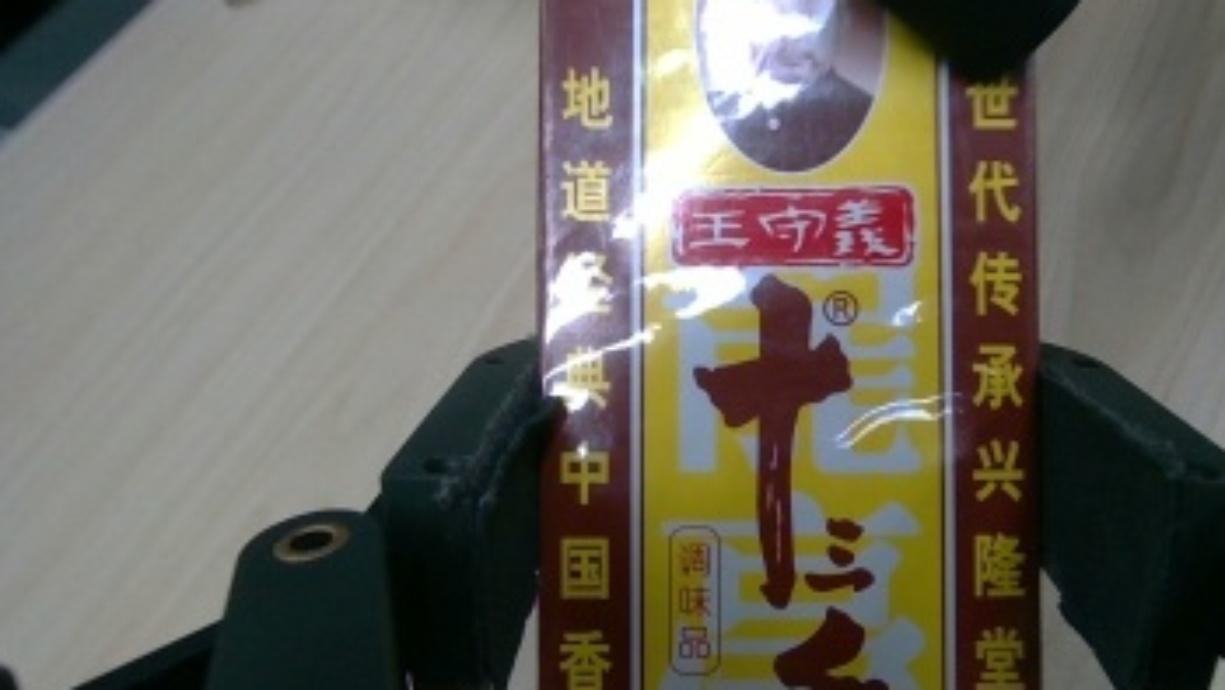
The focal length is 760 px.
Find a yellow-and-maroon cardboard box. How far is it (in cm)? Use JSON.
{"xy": [789, 309], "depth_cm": 8.2}
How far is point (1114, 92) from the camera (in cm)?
19.7
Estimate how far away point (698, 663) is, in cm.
7.9
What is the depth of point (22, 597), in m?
0.227
